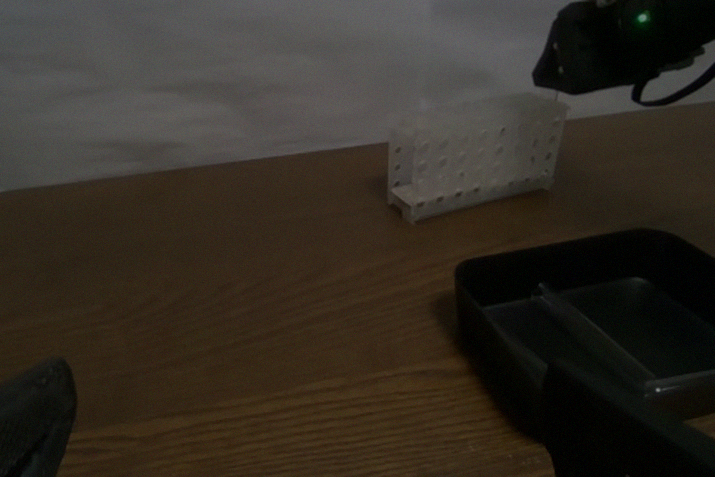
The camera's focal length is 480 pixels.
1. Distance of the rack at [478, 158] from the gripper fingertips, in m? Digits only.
0.431
